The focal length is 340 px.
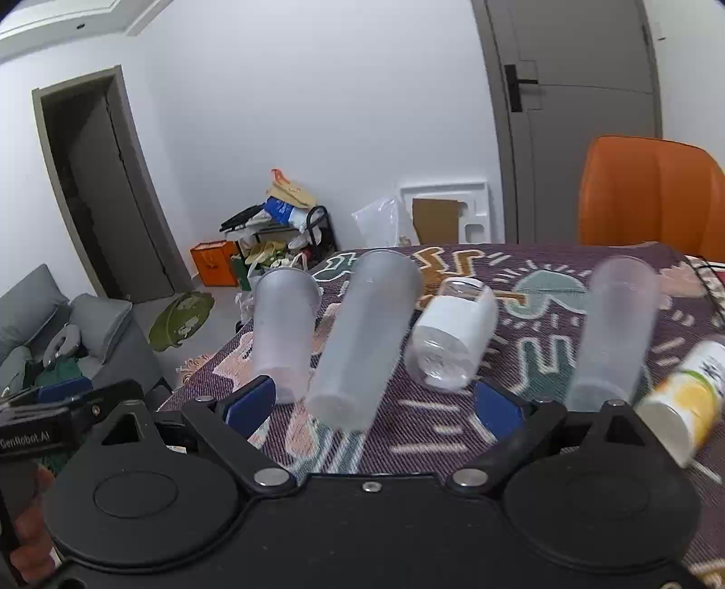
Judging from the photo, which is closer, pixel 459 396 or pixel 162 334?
pixel 459 396

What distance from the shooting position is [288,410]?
30.6 cm

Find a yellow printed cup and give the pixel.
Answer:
[683, 402]

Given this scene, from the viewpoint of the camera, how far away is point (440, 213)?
1.638m

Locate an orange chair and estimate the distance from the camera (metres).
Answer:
[652,195], 0.529 metres

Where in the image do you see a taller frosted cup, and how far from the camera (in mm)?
(362, 340), 287 mm

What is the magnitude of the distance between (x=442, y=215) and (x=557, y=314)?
138.7 centimetres

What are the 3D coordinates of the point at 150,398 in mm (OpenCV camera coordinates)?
(-1170, 520, 1458)

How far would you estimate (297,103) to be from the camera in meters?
1.605

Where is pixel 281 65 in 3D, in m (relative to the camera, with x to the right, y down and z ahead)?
(-0.496, -1.298, 1.495)

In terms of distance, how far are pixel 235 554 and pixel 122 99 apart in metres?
2.973

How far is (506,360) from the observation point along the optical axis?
30.1cm

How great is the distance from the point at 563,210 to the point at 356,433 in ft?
5.295

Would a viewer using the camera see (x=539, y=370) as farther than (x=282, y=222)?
No

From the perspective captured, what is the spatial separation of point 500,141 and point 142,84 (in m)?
2.566

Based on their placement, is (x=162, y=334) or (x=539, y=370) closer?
(x=539, y=370)

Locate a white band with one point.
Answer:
(454, 331)

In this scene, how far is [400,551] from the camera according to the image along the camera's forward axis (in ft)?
0.130

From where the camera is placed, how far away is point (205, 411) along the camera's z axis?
3.21 inches

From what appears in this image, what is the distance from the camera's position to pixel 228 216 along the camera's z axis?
222.4 centimetres

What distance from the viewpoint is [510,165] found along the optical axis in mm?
1430

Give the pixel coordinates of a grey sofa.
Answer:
(54, 327)
